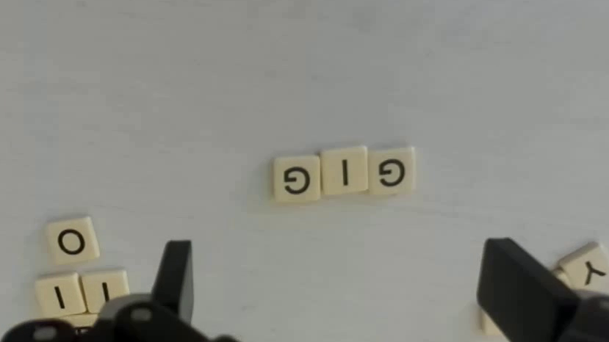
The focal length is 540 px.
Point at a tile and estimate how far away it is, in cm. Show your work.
Position in the image: (70, 237)
Opposite edges: (47, 245), (95, 237)
Size in pixels = √((95 − 47)² + (245 − 237)²) = 49 px
Actual size ≈ 2.0 cm
Distance = focal length × actual size ÷ size in pixels = 540 × 2.0 ÷ 49 = 22.0 cm
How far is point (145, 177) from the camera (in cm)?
21.5
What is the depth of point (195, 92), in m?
0.204
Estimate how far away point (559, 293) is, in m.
0.127
